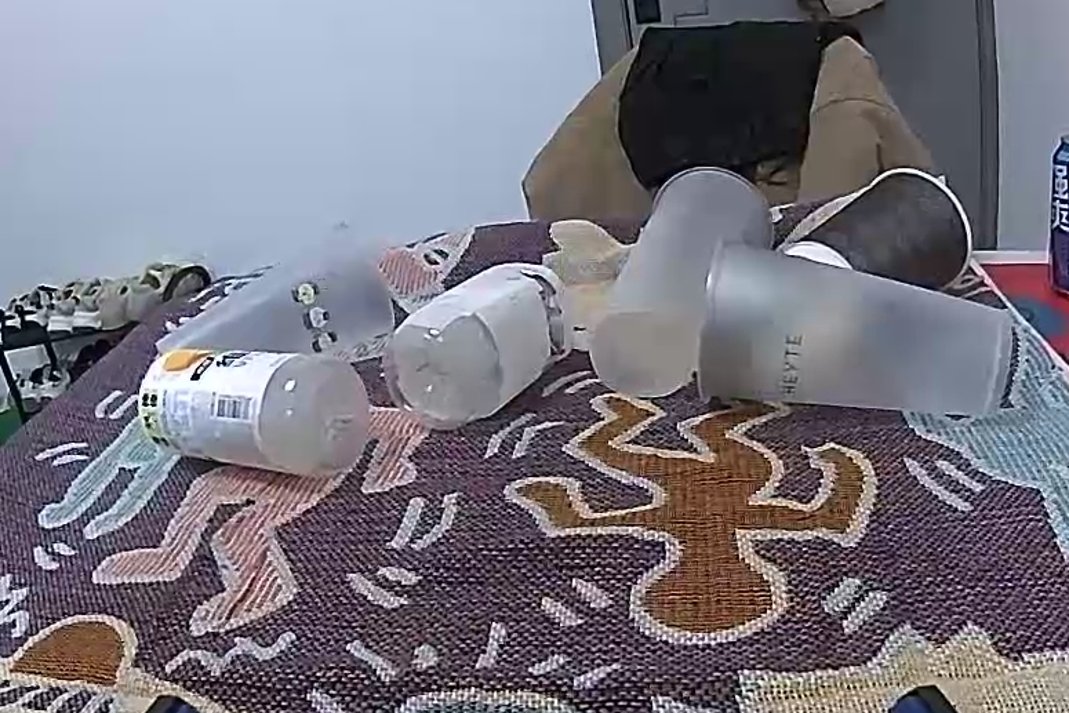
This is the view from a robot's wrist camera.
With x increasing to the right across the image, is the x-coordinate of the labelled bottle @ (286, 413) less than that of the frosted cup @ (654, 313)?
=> Yes.
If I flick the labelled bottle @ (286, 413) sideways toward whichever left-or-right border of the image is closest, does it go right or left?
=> Left.
